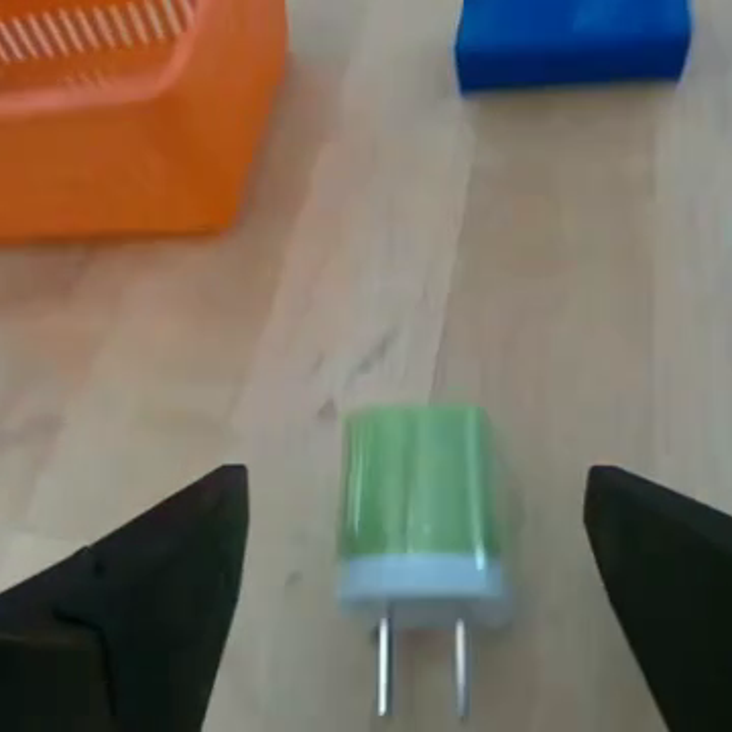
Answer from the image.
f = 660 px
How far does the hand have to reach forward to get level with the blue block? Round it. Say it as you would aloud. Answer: ten centimetres
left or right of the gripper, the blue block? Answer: right
